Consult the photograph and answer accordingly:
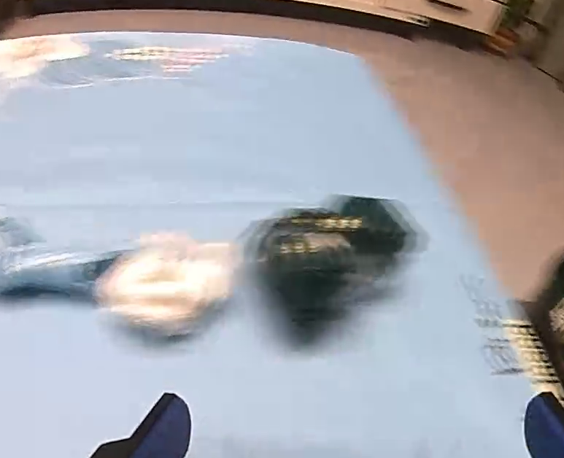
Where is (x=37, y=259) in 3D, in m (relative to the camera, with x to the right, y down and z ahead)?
(-0.113, 0.011, 0.184)

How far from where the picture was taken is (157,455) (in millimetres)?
87

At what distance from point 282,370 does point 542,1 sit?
2.665 metres

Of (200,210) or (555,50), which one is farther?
(555,50)

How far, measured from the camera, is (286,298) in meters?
0.187

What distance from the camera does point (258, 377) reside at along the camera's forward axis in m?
0.189

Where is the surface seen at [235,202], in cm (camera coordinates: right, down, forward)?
(-2.8, -1.6, 26.4)

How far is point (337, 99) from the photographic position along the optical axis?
0.376 metres

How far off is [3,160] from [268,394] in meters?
0.229

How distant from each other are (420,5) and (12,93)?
1.812 meters

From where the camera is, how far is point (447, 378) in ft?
0.663

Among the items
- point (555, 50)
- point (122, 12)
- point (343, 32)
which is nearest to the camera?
point (122, 12)

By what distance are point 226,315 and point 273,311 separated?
2.3 cm

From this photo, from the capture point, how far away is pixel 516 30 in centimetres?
204.0

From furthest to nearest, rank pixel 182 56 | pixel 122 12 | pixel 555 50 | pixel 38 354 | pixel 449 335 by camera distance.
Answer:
pixel 555 50 → pixel 122 12 → pixel 182 56 → pixel 449 335 → pixel 38 354

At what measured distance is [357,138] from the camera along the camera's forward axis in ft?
1.110

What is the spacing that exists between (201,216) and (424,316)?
0.134 meters

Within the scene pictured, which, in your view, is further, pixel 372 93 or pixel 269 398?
pixel 372 93

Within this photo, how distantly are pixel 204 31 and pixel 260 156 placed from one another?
1356mm

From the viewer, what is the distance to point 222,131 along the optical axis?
31.2 centimetres

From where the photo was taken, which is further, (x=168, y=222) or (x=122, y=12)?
(x=122, y=12)

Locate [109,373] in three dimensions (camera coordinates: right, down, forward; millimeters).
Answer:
(-76, 59, 177)

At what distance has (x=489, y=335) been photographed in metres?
0.226
